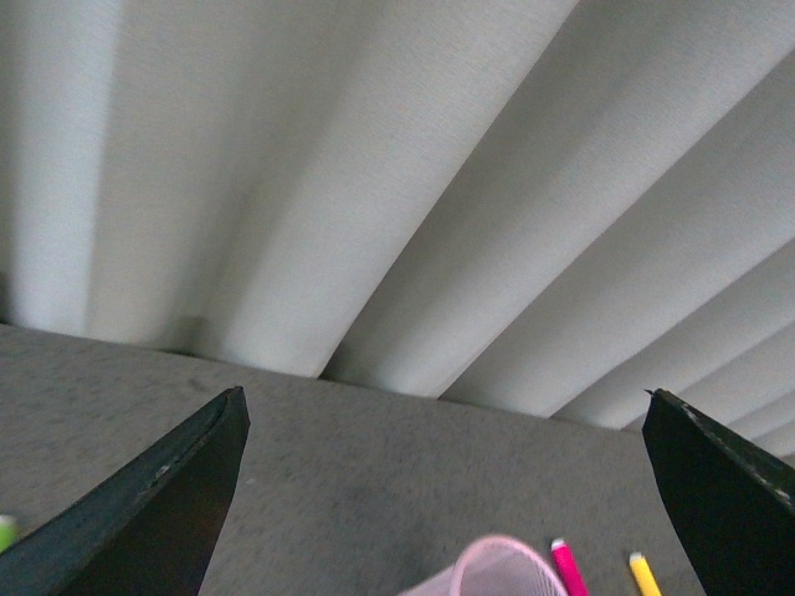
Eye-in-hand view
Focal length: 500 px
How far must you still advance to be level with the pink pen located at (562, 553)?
Measured along the approach axis, the fingertips are short of the pink pen located at (562, 553) by 19.2 centimeters.
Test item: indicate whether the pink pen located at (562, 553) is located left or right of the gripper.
Aligning the TCP with the pink pen located at (562, 553) requires a shift to the right.
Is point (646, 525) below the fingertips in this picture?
Yes.
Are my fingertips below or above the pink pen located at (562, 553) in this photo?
The fingertips appear above the pink pen located at (562, 553) in the photo.
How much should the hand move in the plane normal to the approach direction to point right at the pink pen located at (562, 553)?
In the tool frame, pointing the fingers straight at the pink pen located at (562, 553) calls for a shift of 13.9 centimeters to the right and 34.2 centimeters down.
